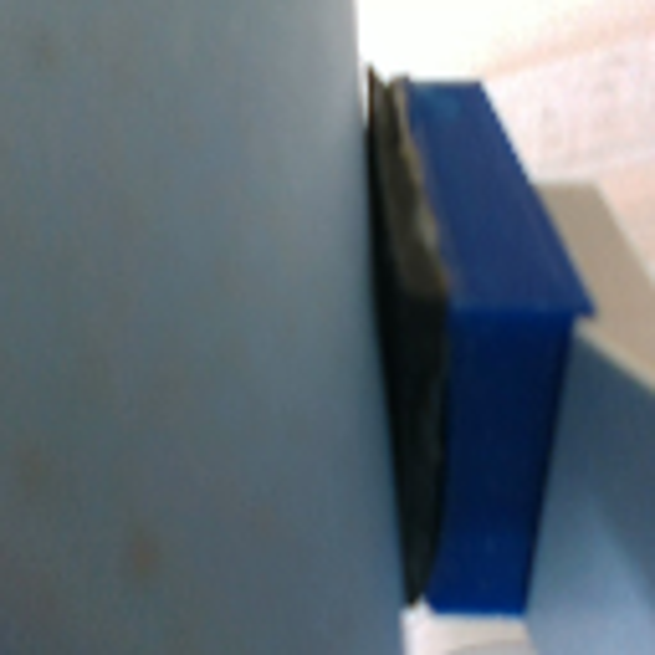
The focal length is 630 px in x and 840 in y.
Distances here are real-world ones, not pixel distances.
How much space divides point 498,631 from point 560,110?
23.7cm

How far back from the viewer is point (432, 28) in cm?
19.7

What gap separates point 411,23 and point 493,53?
0.03 meters

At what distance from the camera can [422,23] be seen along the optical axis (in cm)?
19.7

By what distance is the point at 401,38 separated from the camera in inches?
7.82

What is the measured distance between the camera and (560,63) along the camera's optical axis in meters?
0.20

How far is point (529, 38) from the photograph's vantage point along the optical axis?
20.0cm

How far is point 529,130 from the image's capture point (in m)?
0.21

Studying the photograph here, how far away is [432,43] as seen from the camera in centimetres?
20.0

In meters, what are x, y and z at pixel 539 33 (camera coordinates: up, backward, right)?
(0.069, -0.200, 0.066)

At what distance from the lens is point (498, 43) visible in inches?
7.89

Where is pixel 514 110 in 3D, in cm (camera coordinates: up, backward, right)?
(5.4, -21.2, 6.2)
